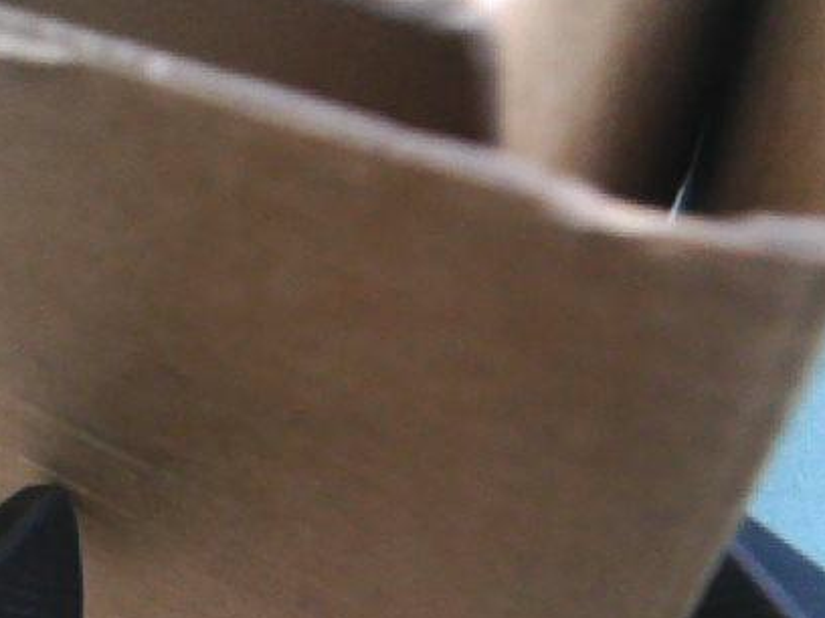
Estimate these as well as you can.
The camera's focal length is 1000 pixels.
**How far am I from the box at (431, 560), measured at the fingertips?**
approximately 0.029 metres

